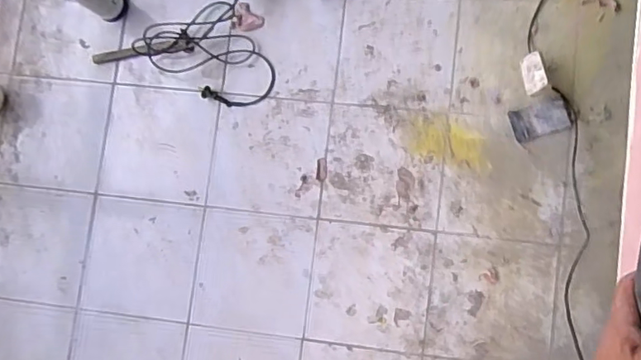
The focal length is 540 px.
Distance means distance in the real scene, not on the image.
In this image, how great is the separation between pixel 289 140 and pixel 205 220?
320 mm

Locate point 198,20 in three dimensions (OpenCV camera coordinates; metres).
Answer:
(-0.333, -0.445, 1.560)

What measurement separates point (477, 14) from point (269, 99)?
23.96 inches

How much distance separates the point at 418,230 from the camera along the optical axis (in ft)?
4.460

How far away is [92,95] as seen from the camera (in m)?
1.671

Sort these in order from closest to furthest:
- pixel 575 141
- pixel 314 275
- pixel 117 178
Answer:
pixel 575 141
pixel 314 275
pixel 117 178

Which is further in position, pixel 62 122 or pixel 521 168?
pixel 62 122

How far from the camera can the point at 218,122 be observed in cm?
153.3

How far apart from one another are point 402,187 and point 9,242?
1.184 metres

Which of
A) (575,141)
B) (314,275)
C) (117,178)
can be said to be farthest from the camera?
(117,178)

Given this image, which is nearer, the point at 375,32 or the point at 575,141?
the point at 575,141

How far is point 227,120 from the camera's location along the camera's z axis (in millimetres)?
1524

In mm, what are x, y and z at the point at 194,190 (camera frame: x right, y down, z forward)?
(-336, 30, 1533)

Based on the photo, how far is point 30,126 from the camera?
170.4 centimetres

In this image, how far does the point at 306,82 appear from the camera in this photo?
1.485 metres

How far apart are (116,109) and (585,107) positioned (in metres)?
1.295

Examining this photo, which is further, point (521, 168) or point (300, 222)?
point (300, 222)

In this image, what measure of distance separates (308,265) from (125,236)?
532 mm

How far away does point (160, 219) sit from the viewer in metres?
1.558

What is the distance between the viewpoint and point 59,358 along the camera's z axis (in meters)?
1.695

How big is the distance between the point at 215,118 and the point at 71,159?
1.514 feet

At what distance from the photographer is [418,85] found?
55.28 inches

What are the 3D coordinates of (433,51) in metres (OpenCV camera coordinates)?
(0.304, -0.342, 1.405)
